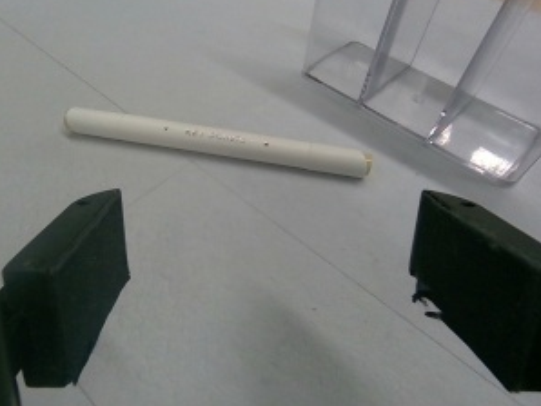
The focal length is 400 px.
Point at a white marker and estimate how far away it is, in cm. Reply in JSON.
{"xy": [216, 142], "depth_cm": 18.3}
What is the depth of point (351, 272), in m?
0.154
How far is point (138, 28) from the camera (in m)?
0.266
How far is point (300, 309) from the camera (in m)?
0.144
